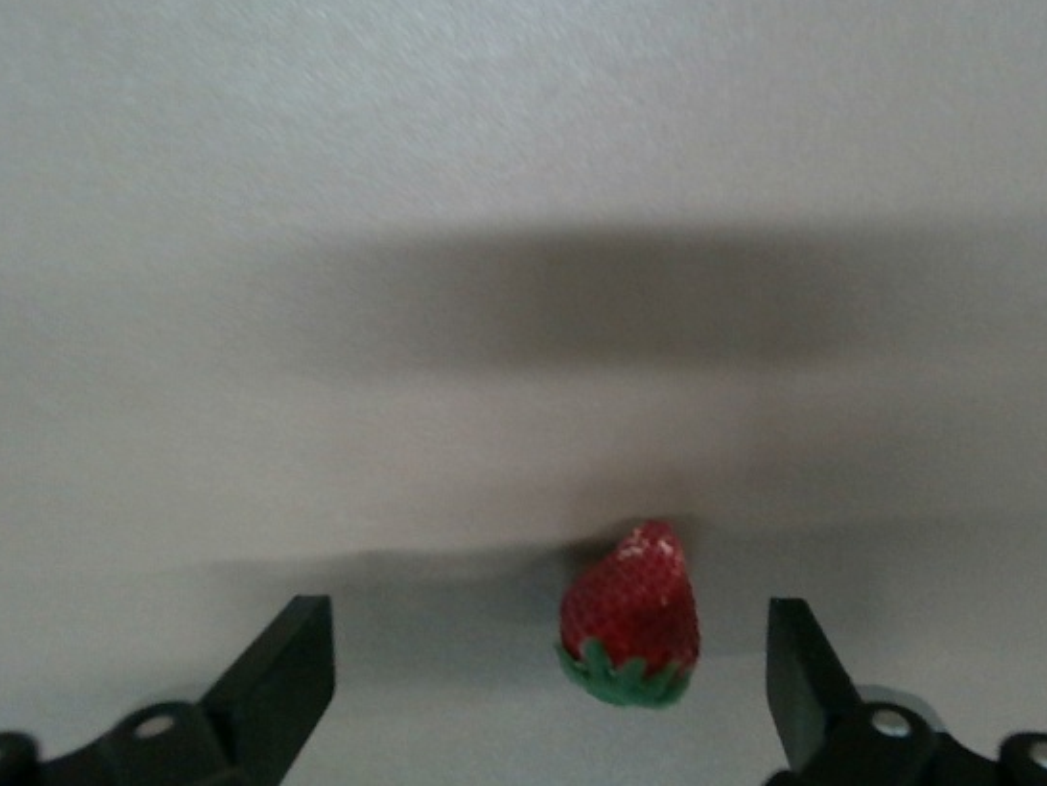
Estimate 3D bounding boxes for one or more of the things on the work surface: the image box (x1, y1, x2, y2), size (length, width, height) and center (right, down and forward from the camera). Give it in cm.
1. red strawberry: [558, 521, 700, 707], [3.0, 2.8, 2.5], [2.2, 4.5, 16.2] cm

